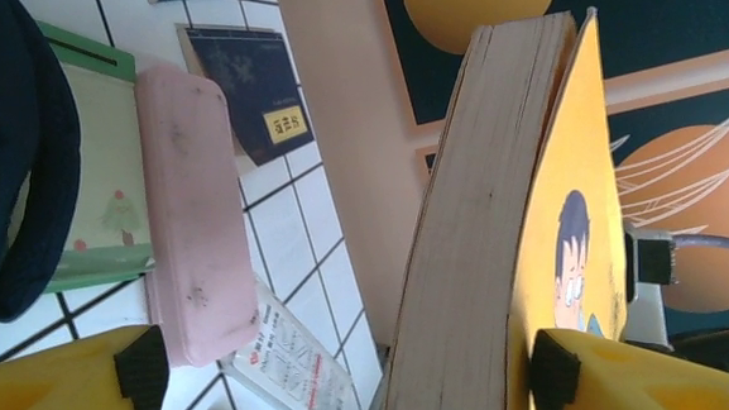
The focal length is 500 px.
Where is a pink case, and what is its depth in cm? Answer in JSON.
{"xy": [204, 303], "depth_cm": 33.2}
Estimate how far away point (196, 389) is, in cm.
34.9
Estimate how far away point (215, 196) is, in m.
0.365
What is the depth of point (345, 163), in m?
0.700
